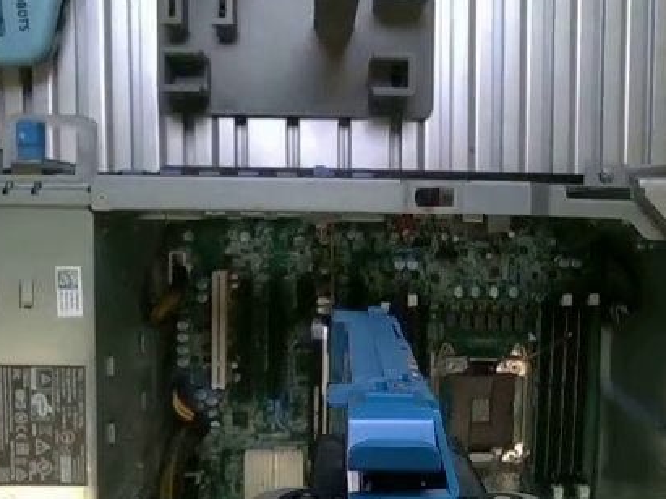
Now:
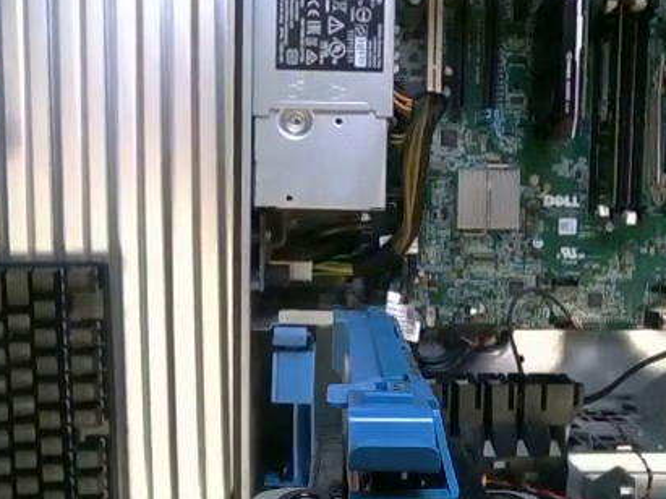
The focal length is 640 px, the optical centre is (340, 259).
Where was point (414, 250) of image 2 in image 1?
out of view
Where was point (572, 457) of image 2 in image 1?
out of view
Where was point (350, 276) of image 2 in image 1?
out of view
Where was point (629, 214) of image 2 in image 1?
hidden
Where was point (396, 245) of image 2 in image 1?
out of view
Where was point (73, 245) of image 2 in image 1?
out of view
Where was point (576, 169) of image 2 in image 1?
hidden
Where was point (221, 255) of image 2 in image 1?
out of view
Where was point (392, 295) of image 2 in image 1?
out of view
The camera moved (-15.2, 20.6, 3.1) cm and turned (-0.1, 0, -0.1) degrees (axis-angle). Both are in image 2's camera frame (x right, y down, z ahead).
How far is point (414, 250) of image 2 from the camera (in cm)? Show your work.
Match in image 1: out of view, so can't triangulate
Estimated depth ≈ 40.2 cm
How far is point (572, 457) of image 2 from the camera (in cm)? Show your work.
Match in image 1: out of view, so can't triangulate
Estimated depth ≈ 38.9 cm
